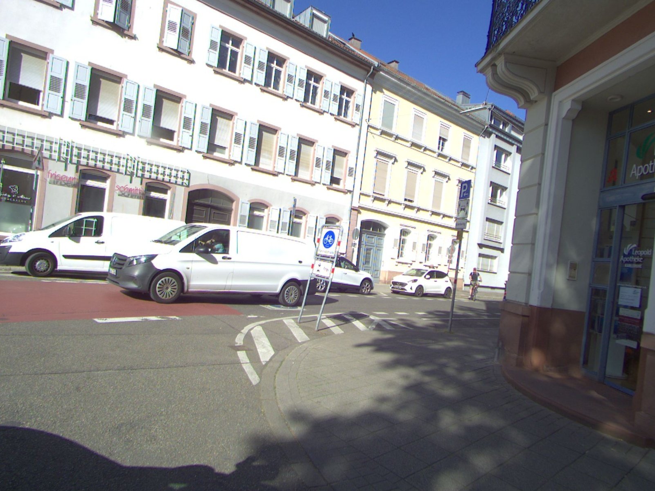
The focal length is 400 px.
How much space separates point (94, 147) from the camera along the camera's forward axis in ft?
50.4

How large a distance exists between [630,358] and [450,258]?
19875mm

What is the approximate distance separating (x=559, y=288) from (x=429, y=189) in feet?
75.5

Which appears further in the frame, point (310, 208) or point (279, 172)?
point (310, 208)

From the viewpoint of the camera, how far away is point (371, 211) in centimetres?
2451

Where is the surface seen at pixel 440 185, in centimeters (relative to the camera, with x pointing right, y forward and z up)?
(788, 2842, 405)

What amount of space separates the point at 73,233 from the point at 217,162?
858 centimetres

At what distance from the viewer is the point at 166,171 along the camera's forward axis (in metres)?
16.9

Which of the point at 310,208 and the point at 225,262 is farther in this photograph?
the point at 310,208

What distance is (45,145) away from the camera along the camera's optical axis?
1436 centimetres

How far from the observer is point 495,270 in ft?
110

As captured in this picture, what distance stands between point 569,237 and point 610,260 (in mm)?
532

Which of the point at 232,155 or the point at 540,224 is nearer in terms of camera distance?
the point at 540,224

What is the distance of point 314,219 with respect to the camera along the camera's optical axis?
71.6ft

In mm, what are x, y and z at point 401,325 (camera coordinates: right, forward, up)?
(1934, 10540, -2024)

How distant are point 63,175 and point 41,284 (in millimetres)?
7358

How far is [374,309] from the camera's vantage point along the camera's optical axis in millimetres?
13015

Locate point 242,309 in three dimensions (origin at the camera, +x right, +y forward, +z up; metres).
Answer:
(-2.03, 9.59, -1.48)

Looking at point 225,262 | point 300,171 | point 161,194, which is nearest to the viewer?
point 225,262

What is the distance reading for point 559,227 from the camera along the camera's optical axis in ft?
17.7

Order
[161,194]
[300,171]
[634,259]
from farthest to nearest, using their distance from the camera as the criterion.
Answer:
[300,171] > [161,194] > [634,259]

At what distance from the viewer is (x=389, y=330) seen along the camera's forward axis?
9635 mm

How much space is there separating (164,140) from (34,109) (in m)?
4.49
